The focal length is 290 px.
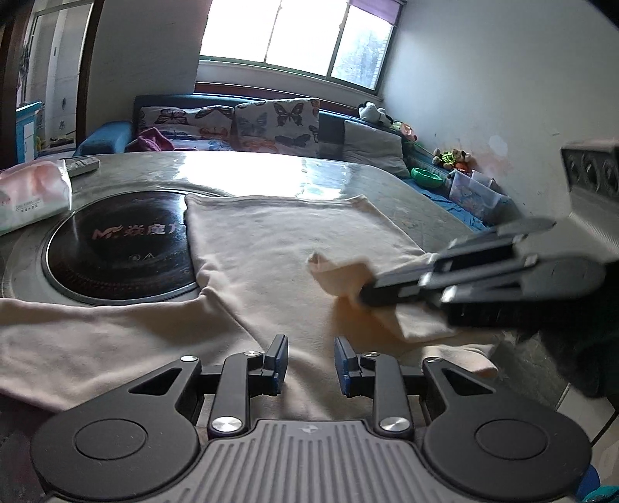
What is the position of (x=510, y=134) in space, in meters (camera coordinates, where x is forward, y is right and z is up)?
(1.689, 1.592, 1.099)

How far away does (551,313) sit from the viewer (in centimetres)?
9.1

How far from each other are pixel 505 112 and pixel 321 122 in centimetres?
154.4

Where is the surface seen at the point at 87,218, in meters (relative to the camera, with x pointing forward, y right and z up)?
(0.276, -0.278, 0.067)

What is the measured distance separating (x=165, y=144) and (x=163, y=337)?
1483mm

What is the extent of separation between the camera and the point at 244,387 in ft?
0.269

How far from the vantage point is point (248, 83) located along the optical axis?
220.5 centimetres

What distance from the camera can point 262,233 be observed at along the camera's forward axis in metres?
0.324

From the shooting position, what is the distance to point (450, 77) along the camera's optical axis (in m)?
2.014

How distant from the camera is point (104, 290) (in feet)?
0.663

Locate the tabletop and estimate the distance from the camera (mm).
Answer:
[271, 170], 536 mm

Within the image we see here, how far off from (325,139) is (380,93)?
1.474 meters

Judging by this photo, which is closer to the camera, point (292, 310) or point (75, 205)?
point (292, 310)

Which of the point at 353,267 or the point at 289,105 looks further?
the point at 289,105

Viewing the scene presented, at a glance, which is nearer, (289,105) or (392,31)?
(289,105)

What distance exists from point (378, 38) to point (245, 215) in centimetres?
345.4

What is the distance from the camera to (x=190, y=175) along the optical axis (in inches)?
17.09

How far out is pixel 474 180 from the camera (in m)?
1.863
